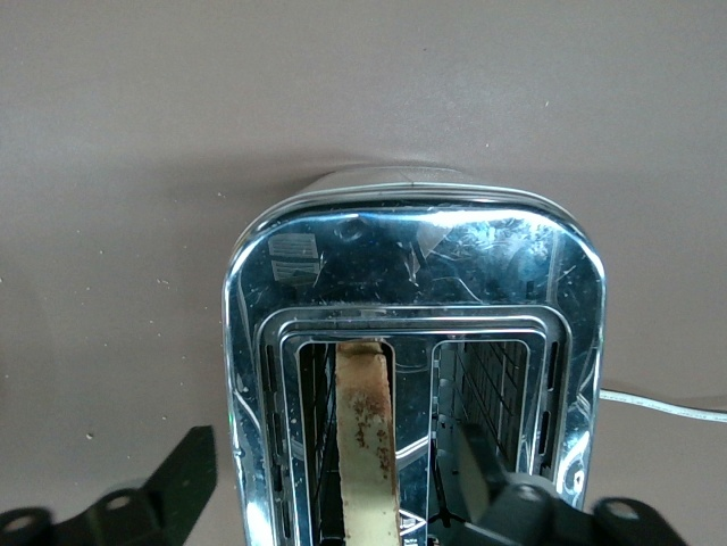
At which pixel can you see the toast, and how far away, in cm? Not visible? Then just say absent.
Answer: (366, 438), 15.5 cm
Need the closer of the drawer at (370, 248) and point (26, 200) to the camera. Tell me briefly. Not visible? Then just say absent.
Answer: absent
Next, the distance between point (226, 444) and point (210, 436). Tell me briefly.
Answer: Going straight from point (226, 444) to point (210, 436) covers 27.6 cm.
